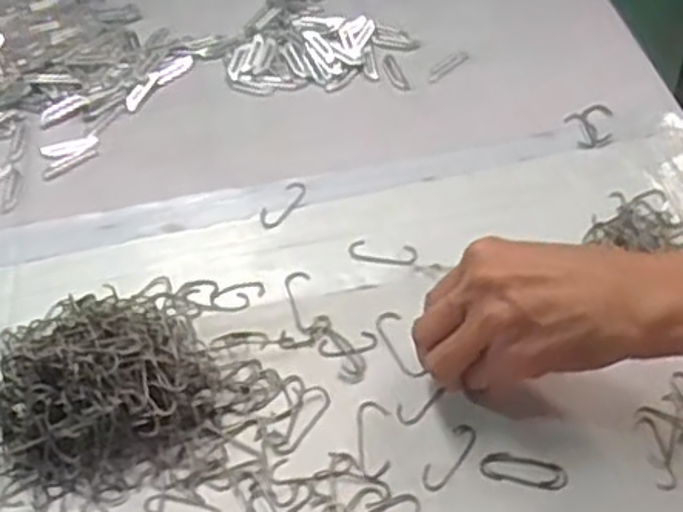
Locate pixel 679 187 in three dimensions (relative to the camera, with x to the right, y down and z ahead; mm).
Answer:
(218, -44, 570)

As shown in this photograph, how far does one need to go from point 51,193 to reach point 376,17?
11.22 inches

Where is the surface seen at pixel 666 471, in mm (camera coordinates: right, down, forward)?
(165, 109, 448)

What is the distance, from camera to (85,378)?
0.46 metres

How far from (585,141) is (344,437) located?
270 millimetres

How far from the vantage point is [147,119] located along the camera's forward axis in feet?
2.19

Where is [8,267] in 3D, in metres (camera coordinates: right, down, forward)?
(-0.214, 0.007, 0.588)

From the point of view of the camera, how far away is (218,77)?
688mm

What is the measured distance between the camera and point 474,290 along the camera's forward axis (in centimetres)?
42.6

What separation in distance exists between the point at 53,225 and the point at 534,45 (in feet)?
1.22

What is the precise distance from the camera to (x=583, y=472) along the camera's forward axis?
0.45 metres

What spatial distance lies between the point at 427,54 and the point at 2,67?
333mm

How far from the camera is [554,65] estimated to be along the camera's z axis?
2.158ft

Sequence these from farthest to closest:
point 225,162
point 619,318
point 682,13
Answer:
point 682,13 → point 225,162 → point 619,318

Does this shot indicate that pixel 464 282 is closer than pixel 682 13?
Yes

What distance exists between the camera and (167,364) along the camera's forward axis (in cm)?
48.6

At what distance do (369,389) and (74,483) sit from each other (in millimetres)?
162

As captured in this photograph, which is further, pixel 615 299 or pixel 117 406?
pixel 117 406

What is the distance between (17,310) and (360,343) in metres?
0.21

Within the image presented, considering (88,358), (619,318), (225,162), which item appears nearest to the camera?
(619,318)

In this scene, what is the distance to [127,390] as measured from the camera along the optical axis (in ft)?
1.54

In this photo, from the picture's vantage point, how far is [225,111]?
66.4cm

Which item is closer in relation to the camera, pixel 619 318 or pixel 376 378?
pixel 619 318
